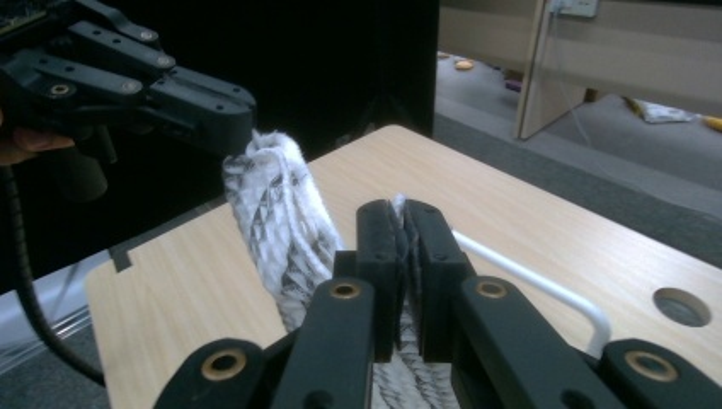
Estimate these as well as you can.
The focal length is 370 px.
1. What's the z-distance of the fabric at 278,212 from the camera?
15.1 cm
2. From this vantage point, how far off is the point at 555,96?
179.5 cm
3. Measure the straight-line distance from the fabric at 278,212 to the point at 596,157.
187.5 cm
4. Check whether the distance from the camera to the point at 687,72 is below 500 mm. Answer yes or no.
no
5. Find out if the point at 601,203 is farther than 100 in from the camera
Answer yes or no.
no
